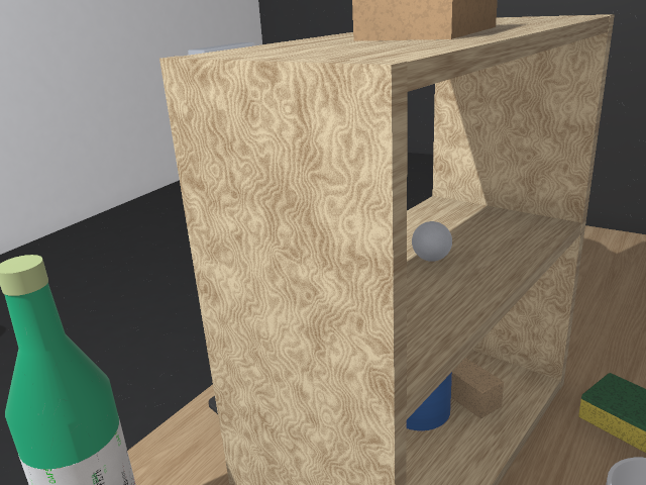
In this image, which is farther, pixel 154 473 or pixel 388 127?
pixel 154 473

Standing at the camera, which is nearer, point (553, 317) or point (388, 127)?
point (388, 127)

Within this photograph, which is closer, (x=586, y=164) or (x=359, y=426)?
(x=359, y=426)

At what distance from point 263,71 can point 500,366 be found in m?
0.545

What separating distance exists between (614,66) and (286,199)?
92.8cm

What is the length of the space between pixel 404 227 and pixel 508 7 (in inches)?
37.59

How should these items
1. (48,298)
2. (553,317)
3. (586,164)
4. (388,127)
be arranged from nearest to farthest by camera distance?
(388,127) → (48,298) → (586,164) → (553,317)

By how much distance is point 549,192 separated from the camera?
62.0cm

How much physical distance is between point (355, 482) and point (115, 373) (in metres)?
1.653

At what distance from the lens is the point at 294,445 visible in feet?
1.414

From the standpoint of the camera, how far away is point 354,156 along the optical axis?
29.8 centimetres

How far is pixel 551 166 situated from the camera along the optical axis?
1.996 ft

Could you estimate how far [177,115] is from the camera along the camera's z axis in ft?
1.256

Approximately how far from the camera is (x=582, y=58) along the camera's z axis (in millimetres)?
553

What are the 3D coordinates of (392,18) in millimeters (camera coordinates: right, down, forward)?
(49, -158, 400)

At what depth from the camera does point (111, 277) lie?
2.540m

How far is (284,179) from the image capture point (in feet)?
1.110

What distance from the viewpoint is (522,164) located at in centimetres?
62.8

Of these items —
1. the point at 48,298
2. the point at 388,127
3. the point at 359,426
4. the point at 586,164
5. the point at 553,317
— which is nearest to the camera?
the point at 388,127

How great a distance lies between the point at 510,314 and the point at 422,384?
0.370 m

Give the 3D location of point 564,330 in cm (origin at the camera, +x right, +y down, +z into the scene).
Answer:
(28.4, 10.4, 66.5)

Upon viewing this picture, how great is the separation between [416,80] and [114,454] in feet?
1.206

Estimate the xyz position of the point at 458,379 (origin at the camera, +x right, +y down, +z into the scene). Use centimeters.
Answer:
(15.6, 15.7, 65.1)
